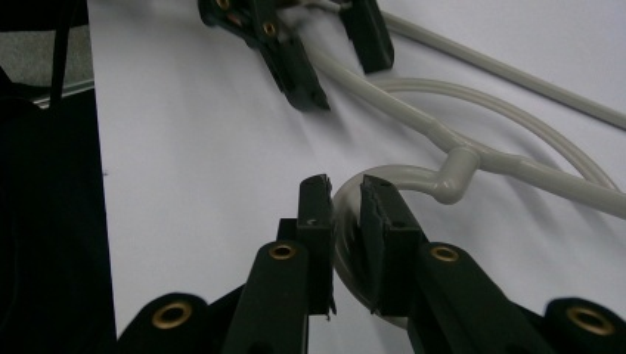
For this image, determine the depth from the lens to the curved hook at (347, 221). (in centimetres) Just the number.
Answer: 9.5
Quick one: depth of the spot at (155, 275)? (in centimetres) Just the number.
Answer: 15.9
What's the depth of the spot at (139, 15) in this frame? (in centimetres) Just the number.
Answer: 25.8
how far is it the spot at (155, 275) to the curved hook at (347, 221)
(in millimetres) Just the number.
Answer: 114
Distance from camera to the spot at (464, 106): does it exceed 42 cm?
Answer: Nope.
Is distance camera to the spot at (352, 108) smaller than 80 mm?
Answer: Nope.
